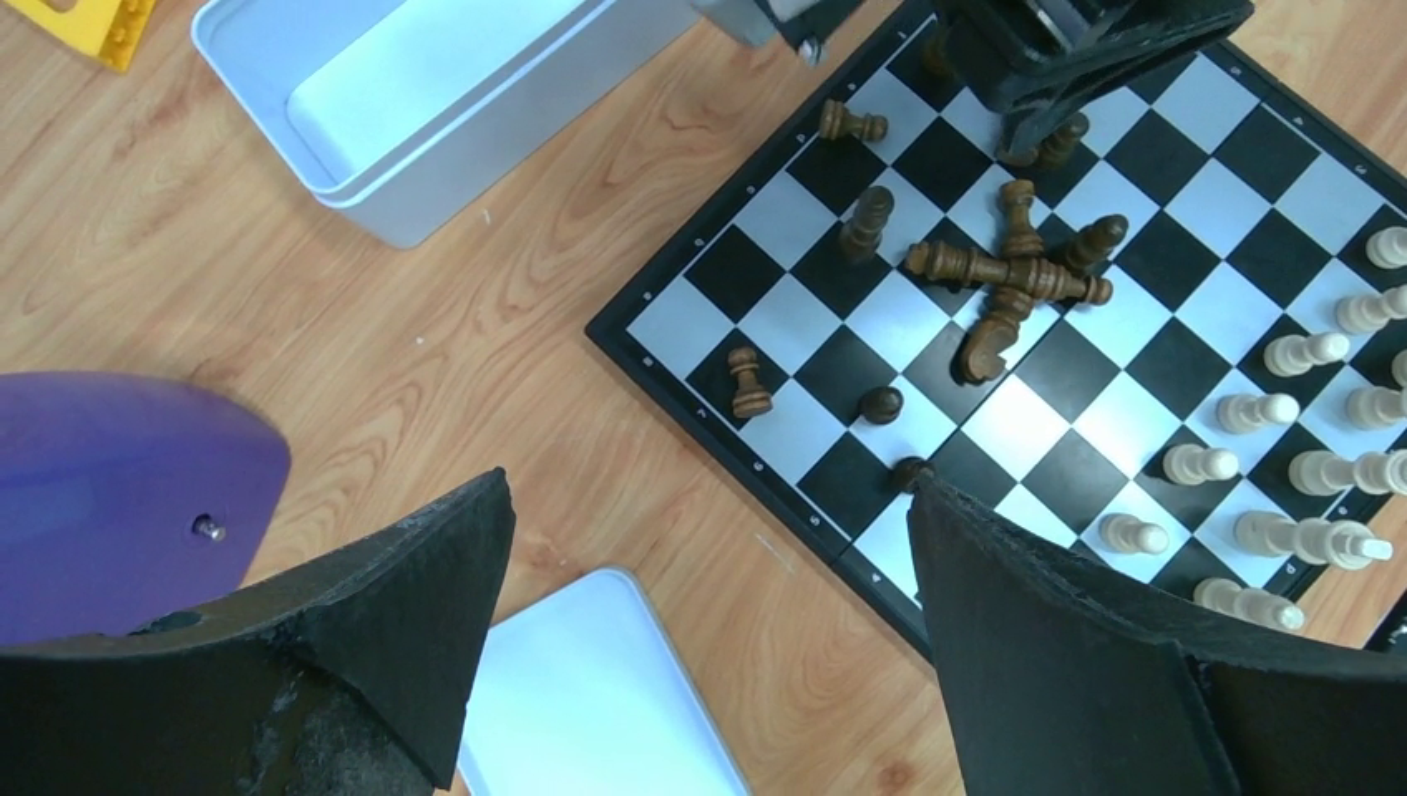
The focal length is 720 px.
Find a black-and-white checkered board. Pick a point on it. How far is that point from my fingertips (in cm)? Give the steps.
Where the fingertips would meet: pixel (709, 489), depth ≈ 14.9 cm
Black-and-white checkered board: pixel (1253, 198), depth ≈ 29.6 cm
Forward = object depth − fingertip depth = 29.6 − 14.9 = 14.7 cm
Right of the fingertips ≈ 22.5 cm
Down from the fingertips ≈ -10.4 cm
Straight-line distance = √(forward² + right² + down²) = √(14.7² + 22.5² + (-10.4)²) = 28.8 cm
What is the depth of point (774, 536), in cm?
30.8
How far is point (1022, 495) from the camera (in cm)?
28.8
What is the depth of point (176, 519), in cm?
27.1
